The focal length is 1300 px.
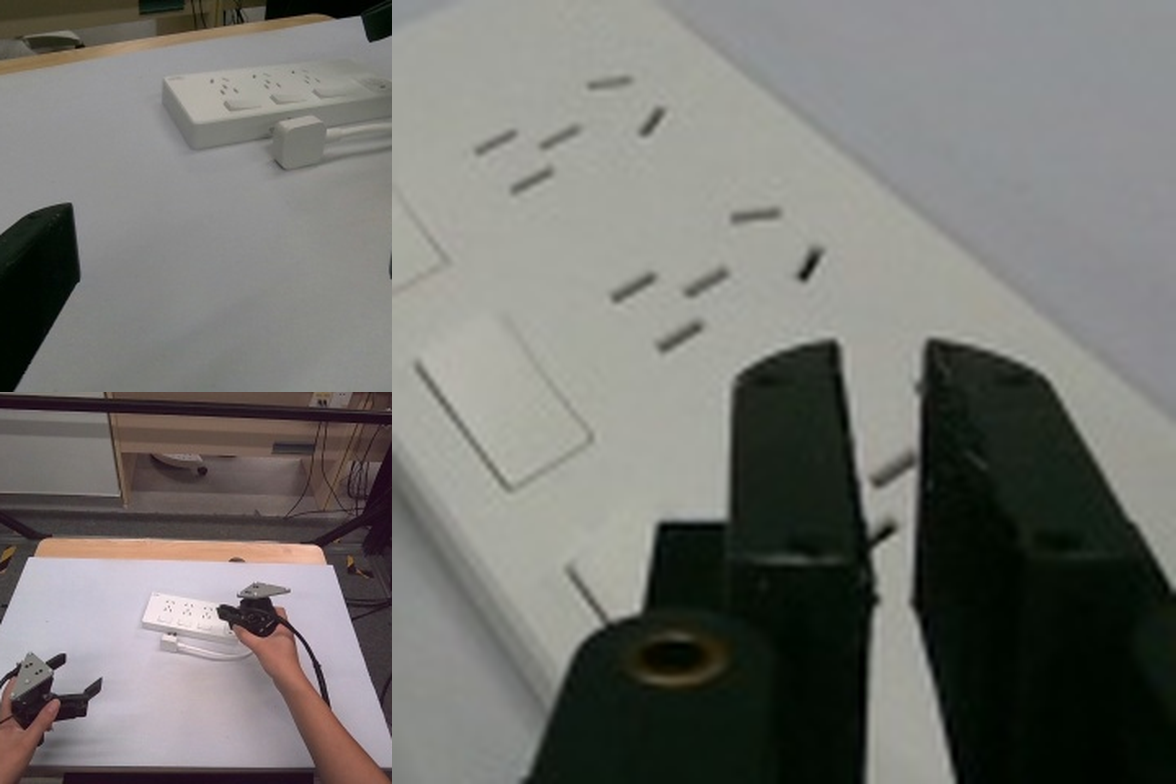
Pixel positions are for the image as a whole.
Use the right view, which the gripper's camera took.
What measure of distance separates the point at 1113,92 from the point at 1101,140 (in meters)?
0.014

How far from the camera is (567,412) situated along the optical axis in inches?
7.03

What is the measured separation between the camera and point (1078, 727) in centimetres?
7.1

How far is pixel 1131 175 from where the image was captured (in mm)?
238

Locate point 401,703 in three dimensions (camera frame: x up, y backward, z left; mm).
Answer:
(-44, -181, 54)

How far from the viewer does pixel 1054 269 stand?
22.4 centimetres

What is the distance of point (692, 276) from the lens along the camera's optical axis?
0.639 ft

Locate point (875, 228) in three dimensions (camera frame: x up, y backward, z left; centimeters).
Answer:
(2.5, -19.8, -1.4)

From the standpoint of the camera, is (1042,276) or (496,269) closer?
(496,269)

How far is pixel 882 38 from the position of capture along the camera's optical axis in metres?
0.268

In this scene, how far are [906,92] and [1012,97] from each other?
0.021 m

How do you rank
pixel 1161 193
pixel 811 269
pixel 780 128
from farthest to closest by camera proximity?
pixel 1161 193 → pixel 780 128 → pixel 811 269

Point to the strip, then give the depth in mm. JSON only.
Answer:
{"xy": [703, 293], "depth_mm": 192}

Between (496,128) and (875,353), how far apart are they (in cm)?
8.2

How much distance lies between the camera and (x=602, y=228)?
0.202 m

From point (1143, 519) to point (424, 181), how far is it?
0.126 metres

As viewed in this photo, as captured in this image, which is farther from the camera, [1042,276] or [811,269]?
[1042,276]

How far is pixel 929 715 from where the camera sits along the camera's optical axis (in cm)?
14.5
